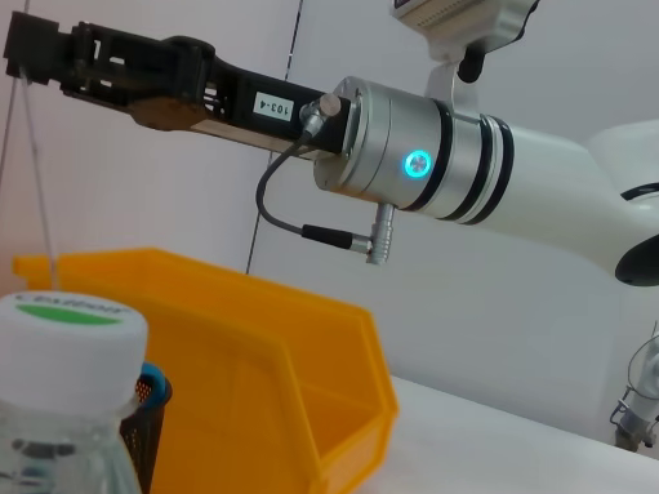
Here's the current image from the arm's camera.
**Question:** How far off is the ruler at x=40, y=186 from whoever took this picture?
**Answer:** about 56.5 centimeters

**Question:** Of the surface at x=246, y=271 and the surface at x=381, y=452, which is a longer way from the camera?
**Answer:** the surface at x=246, y=271

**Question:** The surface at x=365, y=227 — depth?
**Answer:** about 86.7 centimeters

